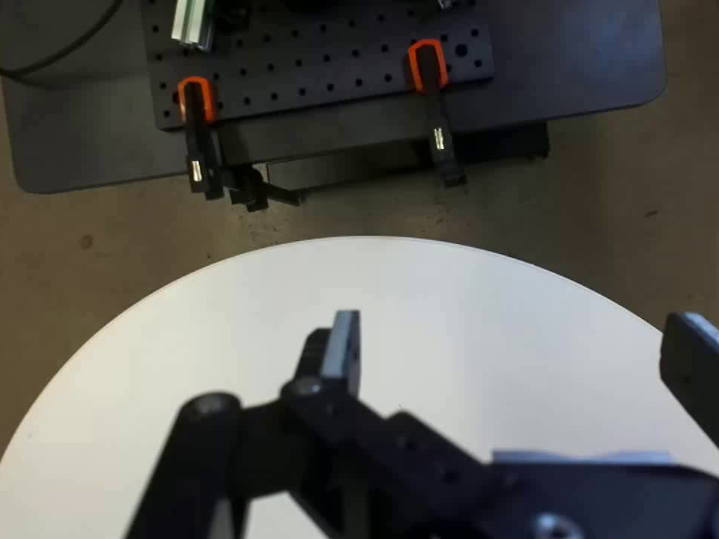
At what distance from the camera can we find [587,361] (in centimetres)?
49.8

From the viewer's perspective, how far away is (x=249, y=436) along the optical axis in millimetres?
108

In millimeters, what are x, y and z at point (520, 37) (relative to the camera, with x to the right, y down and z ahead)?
(159, -229, 532)

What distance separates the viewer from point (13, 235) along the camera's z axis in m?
1.568

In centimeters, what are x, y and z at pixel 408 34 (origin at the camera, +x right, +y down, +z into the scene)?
(4.9, -23.2, 54.2)

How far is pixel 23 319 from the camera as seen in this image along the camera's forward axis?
157.1cm

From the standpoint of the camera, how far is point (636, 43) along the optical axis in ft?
1.677

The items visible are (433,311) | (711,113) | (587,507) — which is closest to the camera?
(587,507)

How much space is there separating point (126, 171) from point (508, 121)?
1.348ft

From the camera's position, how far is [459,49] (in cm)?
53.6

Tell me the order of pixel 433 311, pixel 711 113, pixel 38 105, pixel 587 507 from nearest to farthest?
pixel 587 507 → pixel 433 311 → pixel 38 105 → pixel 711 113

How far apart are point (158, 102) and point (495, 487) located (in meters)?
0.602

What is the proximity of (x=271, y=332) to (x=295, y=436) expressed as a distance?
0.474 metres

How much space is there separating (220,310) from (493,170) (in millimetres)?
915

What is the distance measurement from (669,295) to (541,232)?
33.4 centimetres

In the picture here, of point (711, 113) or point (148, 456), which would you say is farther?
point (711, 113)

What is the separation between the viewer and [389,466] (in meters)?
0.087

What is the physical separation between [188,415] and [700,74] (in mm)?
1474

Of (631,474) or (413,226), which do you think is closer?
(631,474)

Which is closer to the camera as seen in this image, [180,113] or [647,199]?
[180,113]

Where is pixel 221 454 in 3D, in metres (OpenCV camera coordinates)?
(-0.024, 0.032, 0.097)

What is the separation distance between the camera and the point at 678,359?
0.145 metres

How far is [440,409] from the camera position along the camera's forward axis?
53.6 cm
